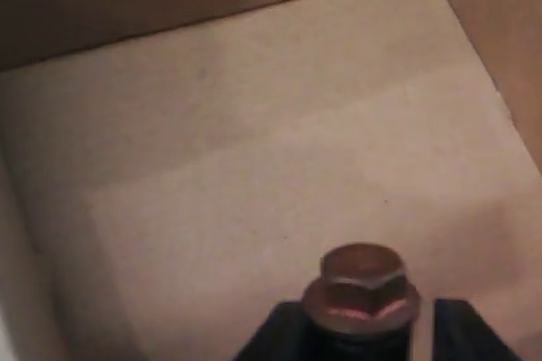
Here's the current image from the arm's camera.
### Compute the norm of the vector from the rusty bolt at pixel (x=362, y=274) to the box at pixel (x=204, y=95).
11.2 centimetres

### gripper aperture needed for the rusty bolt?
1.3 centimetres

